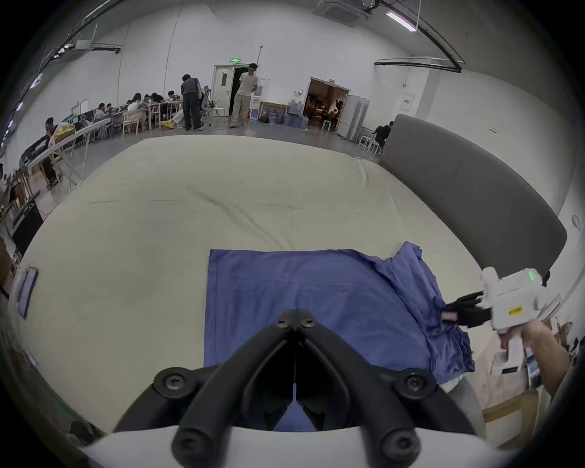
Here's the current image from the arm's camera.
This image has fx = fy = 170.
How far off is point column 414, row 342 from whoever took this picture, in cm? Just the number. 24.1
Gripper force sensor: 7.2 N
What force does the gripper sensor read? The gripper force sensor reads 7.2 N.
How far does point column 188, row 121 lie from the point of view of this shot, in cm? Just the number. 301.7
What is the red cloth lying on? The cloth is blue-purple, not red, and it lies on a pale, cream-coloured surface.
Which is farther out, the spot at column 300, row 284 or point column 359, row 164? point column 359, row 164
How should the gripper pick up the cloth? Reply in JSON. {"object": "cloth", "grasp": "pinch an edge or corner", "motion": "lift slowly and avoid bunching"}
From where the camera stands, is point column 306, row 191 or point column 327, row 122 closer? point column 306, row 191
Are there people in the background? Yes, several people are standing or sitting in the background.
